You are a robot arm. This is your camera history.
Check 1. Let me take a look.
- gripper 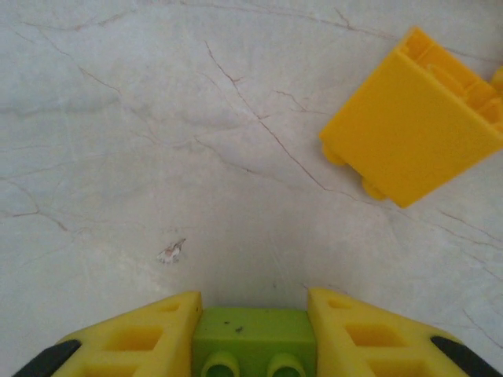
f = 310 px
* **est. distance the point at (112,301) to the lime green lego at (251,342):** 2.2 inches
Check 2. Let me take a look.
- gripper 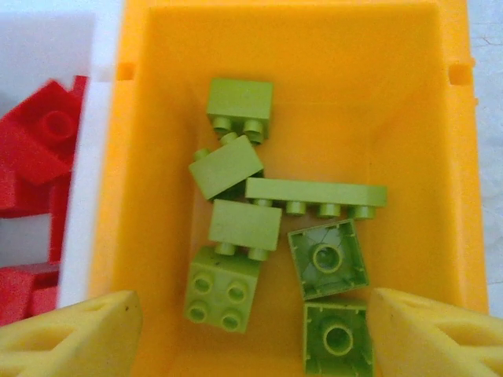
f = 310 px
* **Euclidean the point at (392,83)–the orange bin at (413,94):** 0.7 inches
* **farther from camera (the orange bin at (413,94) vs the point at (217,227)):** The point at (217,227)
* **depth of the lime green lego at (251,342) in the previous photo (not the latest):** 3.0 inches
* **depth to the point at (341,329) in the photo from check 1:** 2.6 inches
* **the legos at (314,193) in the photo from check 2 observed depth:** 5.5 inches
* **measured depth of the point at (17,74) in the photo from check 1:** 4.1 inches
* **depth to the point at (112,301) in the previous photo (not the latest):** 4.1 inches
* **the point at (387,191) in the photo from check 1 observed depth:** 3.2 inches
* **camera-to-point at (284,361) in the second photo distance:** 6.1 inches
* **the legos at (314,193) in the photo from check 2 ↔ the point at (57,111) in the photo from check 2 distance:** 5.1 inches
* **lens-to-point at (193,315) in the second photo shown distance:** 5.7 inches
